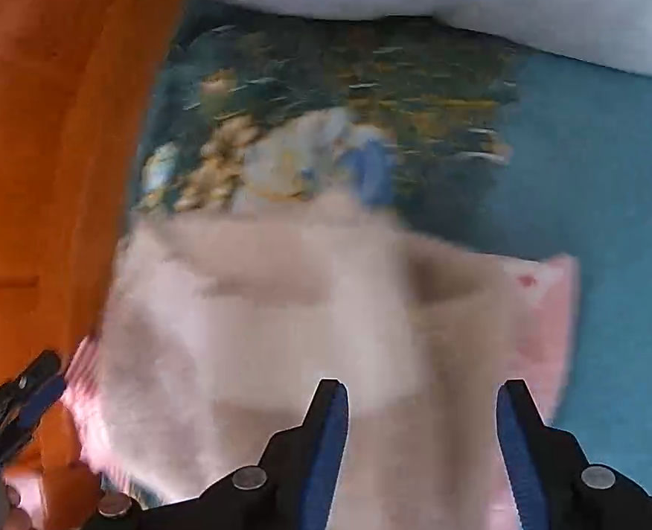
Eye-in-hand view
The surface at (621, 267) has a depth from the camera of 10.2 inches.
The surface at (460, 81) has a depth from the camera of 13.5 inches.
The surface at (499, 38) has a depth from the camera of 12.8 inches.
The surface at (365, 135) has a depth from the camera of 15.4 inches.
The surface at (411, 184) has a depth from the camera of 14.3 inches.
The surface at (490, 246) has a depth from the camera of 12.5 inches.
